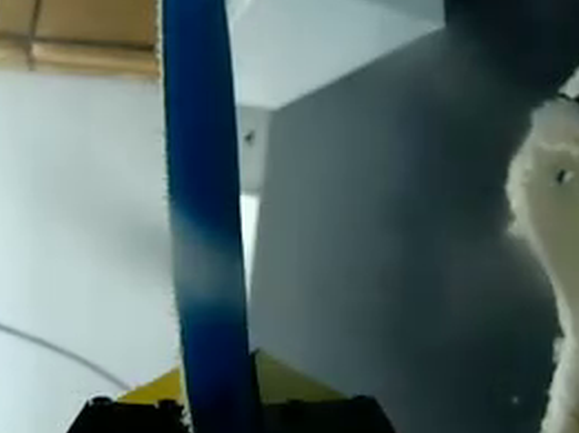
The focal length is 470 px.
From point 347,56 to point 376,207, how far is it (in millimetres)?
141

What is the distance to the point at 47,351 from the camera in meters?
1.32

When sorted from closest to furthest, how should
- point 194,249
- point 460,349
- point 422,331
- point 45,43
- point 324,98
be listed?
point 194,249 → point 460,349 → point 422,331 → point 324,98 → point 45,43

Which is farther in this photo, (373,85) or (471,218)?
(373,85)

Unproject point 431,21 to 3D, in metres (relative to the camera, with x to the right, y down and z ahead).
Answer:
(0.109, -0.142, 0.318)

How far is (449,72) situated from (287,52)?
6.43 inches

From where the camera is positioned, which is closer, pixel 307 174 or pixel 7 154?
pixel 307 174

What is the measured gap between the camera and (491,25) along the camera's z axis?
0.27 metres

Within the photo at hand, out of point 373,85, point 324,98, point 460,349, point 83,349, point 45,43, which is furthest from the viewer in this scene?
point 83,349

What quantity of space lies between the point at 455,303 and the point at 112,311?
130.6 cm

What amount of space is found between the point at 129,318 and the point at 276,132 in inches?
39.44

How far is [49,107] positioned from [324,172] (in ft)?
3.69

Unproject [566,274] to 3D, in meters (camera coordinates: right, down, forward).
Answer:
(0.095, 0.021, 0.140)

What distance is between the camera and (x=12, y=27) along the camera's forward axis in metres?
1.13

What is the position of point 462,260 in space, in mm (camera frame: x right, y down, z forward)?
(115, 30, 296)

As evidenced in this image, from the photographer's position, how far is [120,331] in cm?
140.9

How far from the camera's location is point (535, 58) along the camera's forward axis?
0.24 meters

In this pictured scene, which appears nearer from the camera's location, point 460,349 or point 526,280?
point 526,280

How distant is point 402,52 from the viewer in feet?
1.23

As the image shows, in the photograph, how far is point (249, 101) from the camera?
2.053ft

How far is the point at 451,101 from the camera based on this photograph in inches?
12.39

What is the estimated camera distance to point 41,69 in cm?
123.9

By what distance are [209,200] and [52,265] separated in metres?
1.44
